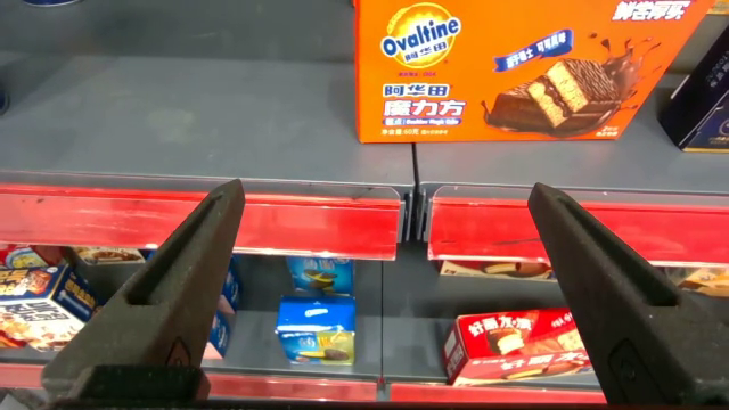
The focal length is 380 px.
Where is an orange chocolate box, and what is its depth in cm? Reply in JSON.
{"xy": [514, 68], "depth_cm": 22.9}
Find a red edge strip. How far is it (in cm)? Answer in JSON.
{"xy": [308, 216], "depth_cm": 23.8}
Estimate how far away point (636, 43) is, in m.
0.216
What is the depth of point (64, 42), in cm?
33.3
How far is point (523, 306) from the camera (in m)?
0.612
